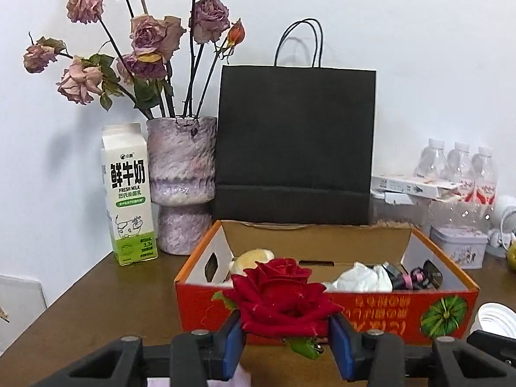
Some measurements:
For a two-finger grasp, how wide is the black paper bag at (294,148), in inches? 9.9 inches.
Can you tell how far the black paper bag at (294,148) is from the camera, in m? 0.506 meters.
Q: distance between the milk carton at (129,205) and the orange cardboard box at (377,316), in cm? 41.3 centimeters.
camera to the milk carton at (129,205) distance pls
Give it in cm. 48.7 centimeters.
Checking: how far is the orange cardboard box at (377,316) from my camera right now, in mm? 320 millimeters.
